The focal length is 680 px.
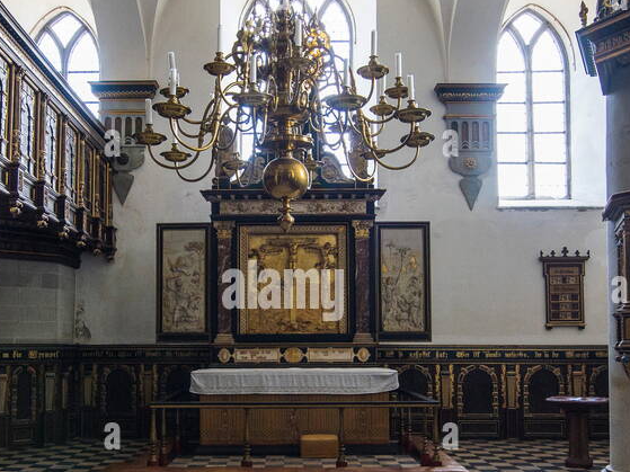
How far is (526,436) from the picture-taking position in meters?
11.7

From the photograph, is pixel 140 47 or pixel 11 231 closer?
pixel 11 231

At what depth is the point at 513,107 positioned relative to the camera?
13.7 meters

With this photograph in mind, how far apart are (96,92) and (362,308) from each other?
6.03 m

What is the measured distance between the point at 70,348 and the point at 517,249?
8108mm

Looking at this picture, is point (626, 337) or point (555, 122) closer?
point (626, 337)

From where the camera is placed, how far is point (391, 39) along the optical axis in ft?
43.3

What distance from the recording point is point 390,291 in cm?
1213

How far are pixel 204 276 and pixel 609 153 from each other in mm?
7335

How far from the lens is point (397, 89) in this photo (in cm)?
575

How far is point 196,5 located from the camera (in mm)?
13054

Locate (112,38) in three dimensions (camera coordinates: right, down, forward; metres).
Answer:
(-3.56, -3.33, 12.32)

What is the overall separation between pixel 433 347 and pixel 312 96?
702cm

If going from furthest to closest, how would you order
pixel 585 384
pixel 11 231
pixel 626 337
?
pixel 585 384 > pixel 11 231 > pixel 626 337

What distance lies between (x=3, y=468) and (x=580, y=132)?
11497 mm

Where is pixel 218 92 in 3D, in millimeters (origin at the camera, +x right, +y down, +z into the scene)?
(-846, -1183, 6057)

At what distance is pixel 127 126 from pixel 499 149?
6.94m

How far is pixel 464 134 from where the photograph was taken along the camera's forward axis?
41.6 feet

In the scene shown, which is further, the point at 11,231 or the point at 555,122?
the point at 555,122

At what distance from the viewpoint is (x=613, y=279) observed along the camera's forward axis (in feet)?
18.9

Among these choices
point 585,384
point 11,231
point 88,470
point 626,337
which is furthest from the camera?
point 585,384

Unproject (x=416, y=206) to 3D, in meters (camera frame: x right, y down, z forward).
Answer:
(1.80, -0.44, 12.50)

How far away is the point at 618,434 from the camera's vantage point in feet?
19.2
